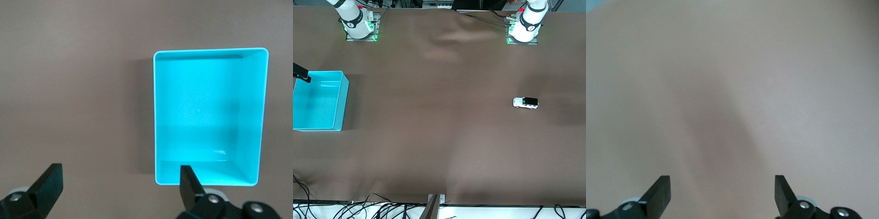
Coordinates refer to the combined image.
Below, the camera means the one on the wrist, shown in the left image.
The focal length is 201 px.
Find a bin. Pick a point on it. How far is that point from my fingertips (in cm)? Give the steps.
Where the fingertips would meet: at (122, 168), depth ≈ 16.4 cm
Bin: at (259, 115), depth ≈ 46.2 cm
Ahead = object depth - fingertip depth = 46.2 - 16.4 = 29.8 cm
Right of the fingertips ≈ 29.7 cm
Down from the fingertips ≈ -1.3 cm
Total distance = sqrt(ahead^2 + right^2 + down^2) = sqrt(29.8^2 + 29.7^2 + (-1.3)^2) = 42.1 cm
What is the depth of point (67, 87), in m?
0.568
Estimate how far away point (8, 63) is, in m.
0.570
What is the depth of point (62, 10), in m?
0.534
